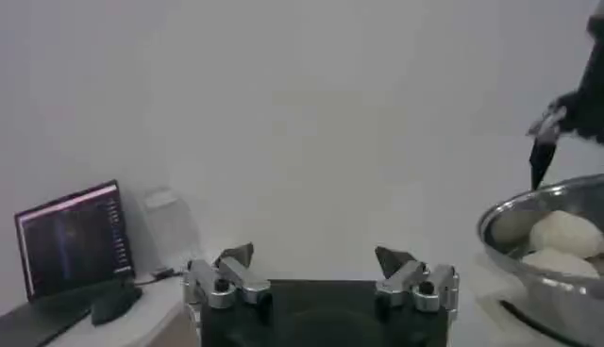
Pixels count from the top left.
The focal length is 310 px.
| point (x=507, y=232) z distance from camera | 448 mm |
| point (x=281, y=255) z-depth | 779 mm |
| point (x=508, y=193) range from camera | 646 mm |
